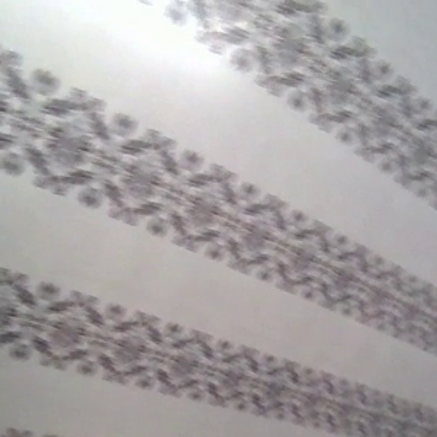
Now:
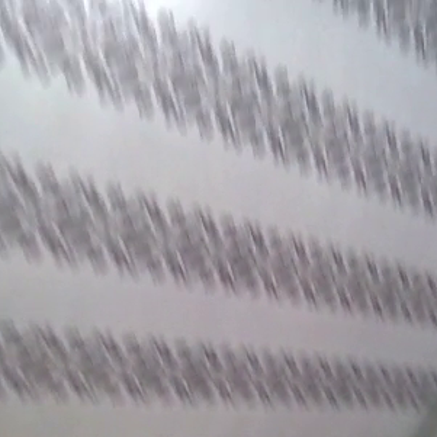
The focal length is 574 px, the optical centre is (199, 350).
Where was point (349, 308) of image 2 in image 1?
[364, 436]
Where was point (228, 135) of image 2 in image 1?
[283, 281]
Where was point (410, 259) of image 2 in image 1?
[427, 397]
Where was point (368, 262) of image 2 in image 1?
[388, 397]
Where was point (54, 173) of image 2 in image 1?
[120, 302]
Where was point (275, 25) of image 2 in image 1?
[343, 192]
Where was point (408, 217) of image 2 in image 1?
[432, 360]
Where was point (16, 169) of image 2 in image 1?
[87, 296]
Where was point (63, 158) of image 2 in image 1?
[131, 291]
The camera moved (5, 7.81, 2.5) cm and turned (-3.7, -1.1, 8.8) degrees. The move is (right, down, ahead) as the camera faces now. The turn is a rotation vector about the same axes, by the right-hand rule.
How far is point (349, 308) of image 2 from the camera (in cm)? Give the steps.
Match in image 1: (364, 436)
Lens distortion: small
Without the rotation = (364, 436) rotated by (3.7, 1.1, -8.8) degrees = (383, 372)
Shift in y = 372 − 308 = 64 px
Pixels from centre = 372 − 350 = 22 px
Depth = (focal length × move down − pixels from centre × move ahead) ÷ shift = (574 × 7.81 − 22 × 2.5) ÷ 64 = (4482.94 − 55) ÷ 64 = 4427.94 ÷ 64 = 69.2 cm
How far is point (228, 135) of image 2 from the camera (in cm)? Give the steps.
Match in image 1: (283, 281)
Lens distortion: small
Without the rotation = (283, 281) rotated by (3.7, 1.1, -8.8) degrees = (281, 230)
Shift in y = 230 − 135 = 95 px
Pixels from centre = 230 − 350 = -120 px
Depth = (focal length × move down − pixels from centre × move ahead) ÷ shift = (574 × 7.81 − (-120) × 2.5) ÷ 95 = (4482.94 − (-300)) ÷ 95 = 4782.94 ÷ 95 = 50.3 cm
